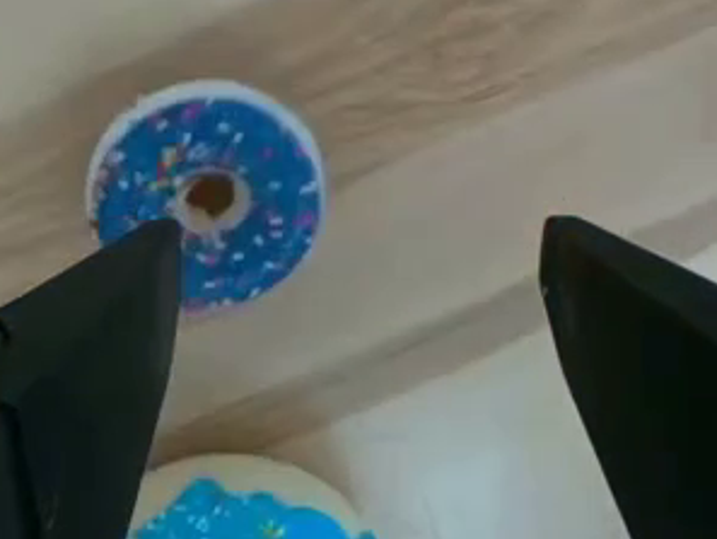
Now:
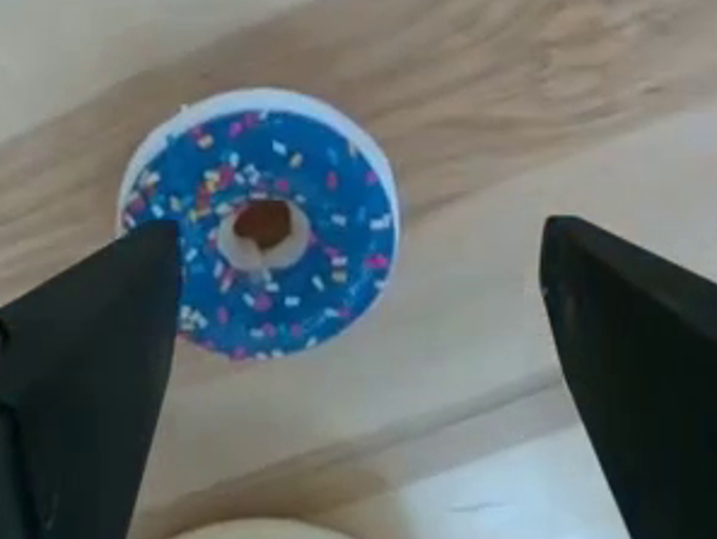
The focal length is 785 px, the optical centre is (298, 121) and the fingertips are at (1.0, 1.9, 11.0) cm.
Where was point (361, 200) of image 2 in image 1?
[293, 171]
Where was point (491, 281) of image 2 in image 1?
[404, 236]
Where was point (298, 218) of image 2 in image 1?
[240, 187]
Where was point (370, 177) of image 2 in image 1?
[300, 152]
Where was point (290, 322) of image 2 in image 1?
[237, 274]
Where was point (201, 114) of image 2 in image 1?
[158, 102]
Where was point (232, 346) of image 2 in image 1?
[189, 297]
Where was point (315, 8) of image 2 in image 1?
[250, 11]
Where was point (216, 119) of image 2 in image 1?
[170, 106]
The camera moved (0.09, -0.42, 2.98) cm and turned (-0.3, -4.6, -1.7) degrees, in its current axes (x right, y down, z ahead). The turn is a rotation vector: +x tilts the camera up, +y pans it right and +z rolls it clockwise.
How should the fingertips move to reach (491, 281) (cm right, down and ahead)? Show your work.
Same point in image 1: (404, 236)
Lens distortion: small
Corrected for the turn = (404, 236) rotated by (0.3, 4.6, 1.7) degrees = (465, 237)
Shift in y = 237 - 281 = -44 px
Pixels from centre = 237 - 121 = 116 px
Depth = (focal length · move down - pixels from centre · move ahead) / shift = (785 · (-0.42) - 116 · 2.98) / (-44) = (-329.7 - 345.68) / (-44) = -675.38 / (-44) = 15.3 cm
Right of the camera = (x - centre x) · depth / focal length = (491 - 298) · 15.3 / 785 = 3.8 cm
Down from the camera = (y - centre y) · depth / focal length = (281 - 121) · 15.3 / 785 = 3.1 cm
Offset = (right, down, depth) - fingertips = (3.8, 3.1, 15.3) - (1.0, 1.9, 11.0) = (2.8, 1.2, 4.3) cm
Between the fingers? no
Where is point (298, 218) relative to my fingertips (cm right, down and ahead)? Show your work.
Same point in image 1: (240, 187)
Lens distortion: small
Corrected for the turn = (240, 187) rotated by (0.3, 4.6, 1.7) degrees = (301, 182)
Shift in y = 182 - 218 = -36 px
Pixels from centre = 182 - 121 = 61 px
Depth = (focal length · move down - pixels from centre · move ahead) / shift = (785 · (-0.42) - 61 · 2.98) / (-36) = (-329.7 - 181.78) / (-36) = -511.48 / (-36) = 14.2 cm
Right of the camera = (x - centre x) · depth / focal length = (298 - 298) · 14.2 / 785 = 0.0 cm
Down from the camera = (y - centre y) · depth / focal length = (218 - 121) · 14.2 / 785 = 1.8 cm
Offset = (right, down, depth) - fingertips = (0.0, 1.8, 14.2) - (1.0, 1.9, 11.0) = (-1.0, -0.1, 3.2) cm
Between the fingers? no
